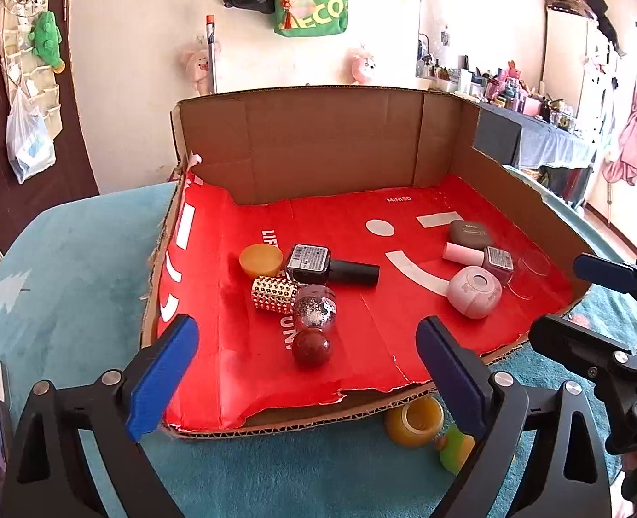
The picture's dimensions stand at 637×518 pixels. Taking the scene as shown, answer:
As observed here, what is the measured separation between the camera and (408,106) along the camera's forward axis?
291 millimetres

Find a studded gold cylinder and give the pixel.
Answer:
(275, 294)

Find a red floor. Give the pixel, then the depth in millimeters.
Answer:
(354, 341), 196 millimeters

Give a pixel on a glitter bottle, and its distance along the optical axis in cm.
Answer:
[316,307], 18.7 cm

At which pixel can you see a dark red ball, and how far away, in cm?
(311, 347), 17.1 cm

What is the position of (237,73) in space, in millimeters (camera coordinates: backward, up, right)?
(-1016, 806, -348)

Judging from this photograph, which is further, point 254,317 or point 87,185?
point 87,185

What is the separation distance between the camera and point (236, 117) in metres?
0.256

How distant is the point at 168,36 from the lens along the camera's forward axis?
31.32 inches

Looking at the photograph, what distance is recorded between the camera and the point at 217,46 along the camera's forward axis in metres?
0.866

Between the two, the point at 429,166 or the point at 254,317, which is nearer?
the point at 254,317

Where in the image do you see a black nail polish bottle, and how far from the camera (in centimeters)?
(329, 265), 22.9 centimeters

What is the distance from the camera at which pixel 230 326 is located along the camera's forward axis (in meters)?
0.188

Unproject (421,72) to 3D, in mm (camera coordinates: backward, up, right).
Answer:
(-1245, 1014, 585)

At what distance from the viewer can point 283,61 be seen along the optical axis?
1036 millimetres

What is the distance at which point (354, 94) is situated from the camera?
26.9 centimetres

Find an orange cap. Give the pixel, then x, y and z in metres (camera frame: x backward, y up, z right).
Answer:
[261, 259], at (-0.233, -0.001, -0.047)

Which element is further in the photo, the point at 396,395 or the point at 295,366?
the point at 295,366

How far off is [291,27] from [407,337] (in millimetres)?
1168

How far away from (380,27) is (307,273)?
4.681 ft

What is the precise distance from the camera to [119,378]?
64mm

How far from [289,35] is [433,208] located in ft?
3.381

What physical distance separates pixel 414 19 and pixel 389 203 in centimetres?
140.4
